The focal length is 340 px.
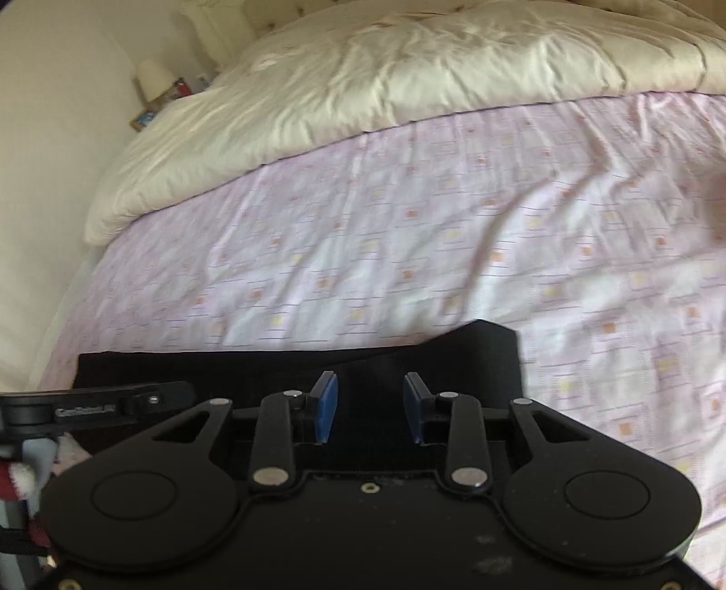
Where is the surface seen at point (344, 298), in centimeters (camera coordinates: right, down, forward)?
(-2.5, -0.2, 30.9)

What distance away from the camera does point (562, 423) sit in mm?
73

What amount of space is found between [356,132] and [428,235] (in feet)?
0.824

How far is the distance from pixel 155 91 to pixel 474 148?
179.5 cm

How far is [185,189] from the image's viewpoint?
0.545m

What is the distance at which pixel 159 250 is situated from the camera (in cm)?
51.4

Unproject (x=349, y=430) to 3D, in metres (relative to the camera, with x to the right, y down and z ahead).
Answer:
(-0.016, 0.093, 0.228)

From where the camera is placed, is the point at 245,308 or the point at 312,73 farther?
the point at 312,73

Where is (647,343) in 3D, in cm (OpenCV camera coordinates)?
(20.6, 3.2, 18.9)

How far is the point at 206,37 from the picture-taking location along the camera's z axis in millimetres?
1151

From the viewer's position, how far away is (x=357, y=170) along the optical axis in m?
0.428

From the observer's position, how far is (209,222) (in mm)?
490

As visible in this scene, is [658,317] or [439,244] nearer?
[658,317]

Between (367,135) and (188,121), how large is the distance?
532 mm

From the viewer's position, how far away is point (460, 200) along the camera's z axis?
333mm

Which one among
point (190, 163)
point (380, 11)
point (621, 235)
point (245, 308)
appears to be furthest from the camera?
point (380, 11)

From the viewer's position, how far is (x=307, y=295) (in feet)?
1.068

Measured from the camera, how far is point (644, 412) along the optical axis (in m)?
0.167

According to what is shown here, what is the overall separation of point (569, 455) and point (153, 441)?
9.1cm

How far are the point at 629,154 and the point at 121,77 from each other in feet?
7.430

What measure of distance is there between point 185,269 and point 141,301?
101 mm

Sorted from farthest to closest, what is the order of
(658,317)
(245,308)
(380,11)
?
1. (380,11)
2. (245,308)
3. (658,317)

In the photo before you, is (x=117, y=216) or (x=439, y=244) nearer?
(x=439, y=244)
